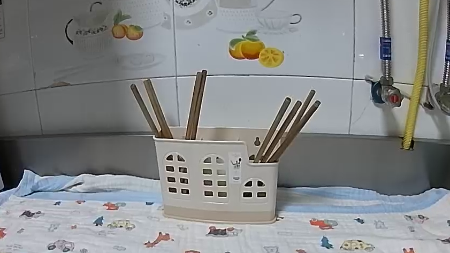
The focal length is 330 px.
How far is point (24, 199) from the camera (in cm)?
63.1
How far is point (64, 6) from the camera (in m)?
0.563
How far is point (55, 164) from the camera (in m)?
0.681
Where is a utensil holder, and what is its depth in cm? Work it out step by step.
Position in the image: (208, 177)
Endpoints: (159, 173), (277, 177)
Apparent span = sqrt((277 - 159)**2 + (177 - 173)**2) = 118 px
Physical span ~ 18.9 cm
Distance from the camera = focal length * physical span / apparent span = 330 * 18.9 / 118 = 52.9 cm
